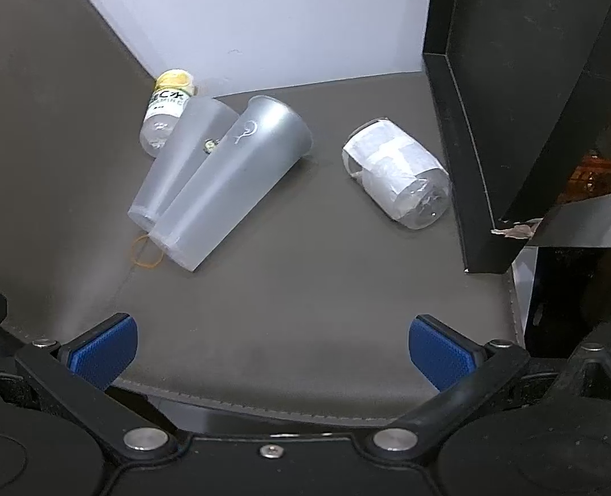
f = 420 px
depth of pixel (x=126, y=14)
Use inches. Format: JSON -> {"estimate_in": 20.4}
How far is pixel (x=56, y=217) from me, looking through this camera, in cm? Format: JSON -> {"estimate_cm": 39.7}
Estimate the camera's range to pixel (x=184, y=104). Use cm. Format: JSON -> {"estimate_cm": 51.8}
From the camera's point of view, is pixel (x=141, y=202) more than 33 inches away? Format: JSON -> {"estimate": false}
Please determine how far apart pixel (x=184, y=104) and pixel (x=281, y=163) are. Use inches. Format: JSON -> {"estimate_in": 7.4}
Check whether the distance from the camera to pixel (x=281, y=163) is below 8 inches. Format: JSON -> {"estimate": false}
